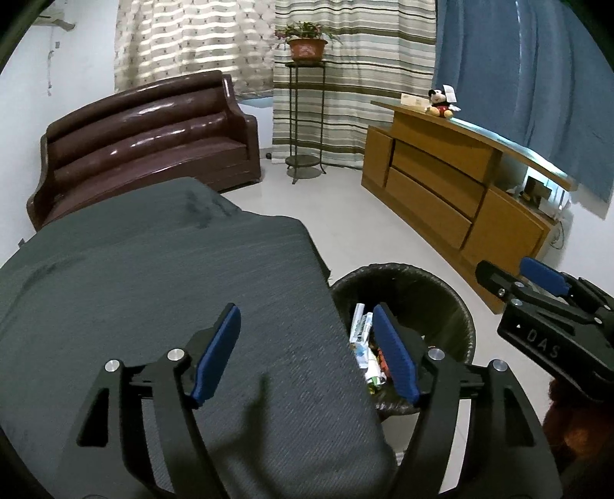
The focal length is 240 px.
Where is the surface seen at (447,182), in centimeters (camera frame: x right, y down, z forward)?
(66.4, -31.1, 95.6)

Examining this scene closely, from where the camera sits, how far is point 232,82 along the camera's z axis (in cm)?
166.2

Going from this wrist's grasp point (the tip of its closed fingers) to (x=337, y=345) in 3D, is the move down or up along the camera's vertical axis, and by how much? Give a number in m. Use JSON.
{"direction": "down", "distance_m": 0.039}

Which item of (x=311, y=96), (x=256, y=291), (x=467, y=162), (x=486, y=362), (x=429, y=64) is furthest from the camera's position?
(x=311, y=96)

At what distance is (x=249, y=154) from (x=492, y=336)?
181.9 cm

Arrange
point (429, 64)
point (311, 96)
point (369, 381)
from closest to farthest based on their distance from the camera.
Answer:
1. point (369, 381)
2. point (429, 64)
3. point (311, 96)

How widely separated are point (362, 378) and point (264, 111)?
2.276m

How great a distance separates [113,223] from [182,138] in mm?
1628

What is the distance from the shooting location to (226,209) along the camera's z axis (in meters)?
0.415

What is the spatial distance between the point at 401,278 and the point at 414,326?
0.099 metres

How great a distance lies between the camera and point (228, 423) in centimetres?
11.7

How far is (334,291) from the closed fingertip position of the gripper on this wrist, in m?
0.225

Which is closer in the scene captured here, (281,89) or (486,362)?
(486,362)

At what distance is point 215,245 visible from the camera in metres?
0.258

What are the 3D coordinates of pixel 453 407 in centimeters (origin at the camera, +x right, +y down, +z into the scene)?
(4.1, 4.5, 4.6)

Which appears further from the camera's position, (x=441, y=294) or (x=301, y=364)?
(x=441, y=294)

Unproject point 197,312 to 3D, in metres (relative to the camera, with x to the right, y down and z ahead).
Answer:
(-0.097, 0.056, 0.186)

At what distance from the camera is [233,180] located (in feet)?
5.353

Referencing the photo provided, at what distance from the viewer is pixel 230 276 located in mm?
221

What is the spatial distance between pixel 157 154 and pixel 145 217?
5.092 feet

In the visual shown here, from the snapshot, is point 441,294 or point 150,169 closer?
point 441,294

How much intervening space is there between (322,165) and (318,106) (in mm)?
543

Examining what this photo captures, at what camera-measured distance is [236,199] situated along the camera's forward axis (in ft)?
5.152

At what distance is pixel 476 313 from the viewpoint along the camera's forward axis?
0.826 m

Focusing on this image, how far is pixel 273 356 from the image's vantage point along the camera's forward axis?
0.161 m

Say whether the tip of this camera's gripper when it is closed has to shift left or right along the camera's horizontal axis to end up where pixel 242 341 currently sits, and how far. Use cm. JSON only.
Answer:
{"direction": "left", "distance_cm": 5.0}

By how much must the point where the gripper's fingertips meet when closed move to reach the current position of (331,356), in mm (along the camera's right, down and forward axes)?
(18, 45, 31)
